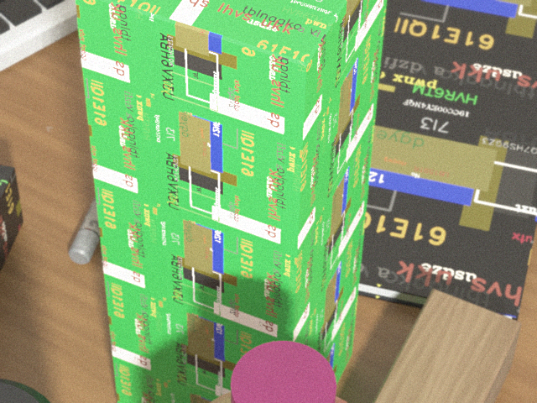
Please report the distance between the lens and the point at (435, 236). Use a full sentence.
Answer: From the look of it, the point at (435, 236) is 67.8 cm from the camera.
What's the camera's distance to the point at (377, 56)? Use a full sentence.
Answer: Seen from the camera, the point at (377, 56) lies at a depth of 51.1 cm.
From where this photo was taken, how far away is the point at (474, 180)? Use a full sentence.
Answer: In this image, the depth of the point at (474, 180) is roughly 70.0 cm.
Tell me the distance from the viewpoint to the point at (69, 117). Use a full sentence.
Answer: Looking through the camera, the point at (69, 117) is about 73.4 cm away.
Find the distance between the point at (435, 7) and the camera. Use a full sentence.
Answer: The depth of the point at (435, 7) is 77.5 cm.
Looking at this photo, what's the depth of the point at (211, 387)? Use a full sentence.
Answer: In camera coordinates, the point at (211, 387) has a depth of 57.7 cm.
